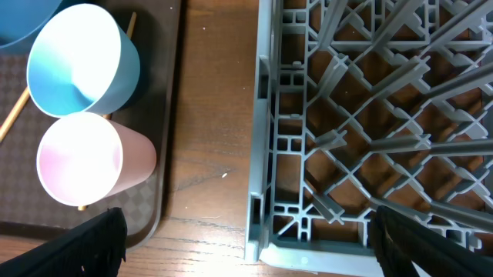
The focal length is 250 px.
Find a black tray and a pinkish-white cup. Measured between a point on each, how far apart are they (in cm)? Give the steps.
Black tray: pixel (36, 218), depth ≈ 29.4 cm
Pinkish-white cup: pixel (96, 157), depth ≈ 25.2 cm
Gap across the image ≈ 12.3 cm
Depth gap = 29.4 − 25.2 = 4.2 cm
Distance = √(gap across the image² + depth gap²) = √(12.3² + 4.2²) = 13.0 cm
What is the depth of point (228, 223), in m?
0.265
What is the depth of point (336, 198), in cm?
25.3
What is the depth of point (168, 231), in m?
0.273
